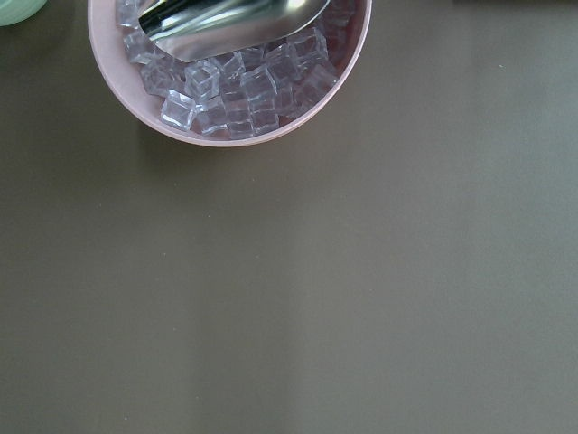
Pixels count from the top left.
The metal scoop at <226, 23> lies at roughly 0.311 metres from the camera.
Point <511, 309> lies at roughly 0.365 metres from the camera.
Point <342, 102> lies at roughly 0.382 metres from the camera.
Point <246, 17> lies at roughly 0.306 metres from the camera.
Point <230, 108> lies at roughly 0.340 metres from the camera.
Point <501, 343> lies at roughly 0.365 metres from the camera.
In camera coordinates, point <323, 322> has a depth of 0.378 metres.
